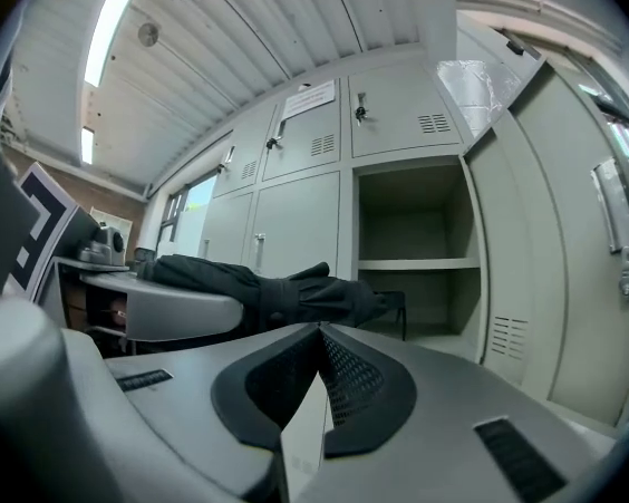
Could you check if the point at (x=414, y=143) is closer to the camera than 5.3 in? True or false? false
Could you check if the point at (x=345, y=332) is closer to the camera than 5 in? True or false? true
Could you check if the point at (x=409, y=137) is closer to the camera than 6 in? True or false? false
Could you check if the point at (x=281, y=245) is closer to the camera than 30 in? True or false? true
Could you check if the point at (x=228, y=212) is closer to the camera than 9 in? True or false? false
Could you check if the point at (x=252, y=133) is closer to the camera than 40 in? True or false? true
